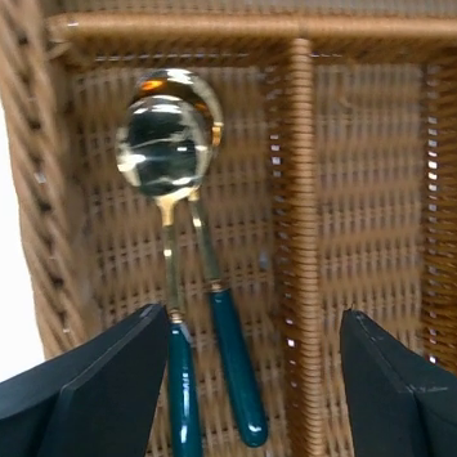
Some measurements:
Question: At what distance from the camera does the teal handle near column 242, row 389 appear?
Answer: 247mm

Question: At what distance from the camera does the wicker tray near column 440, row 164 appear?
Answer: 251mm

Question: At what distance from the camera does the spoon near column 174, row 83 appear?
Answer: 208mm

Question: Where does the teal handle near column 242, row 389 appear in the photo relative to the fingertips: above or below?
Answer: Below

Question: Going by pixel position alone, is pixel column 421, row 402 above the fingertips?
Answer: No

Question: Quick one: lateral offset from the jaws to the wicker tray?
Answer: Right by 90mm

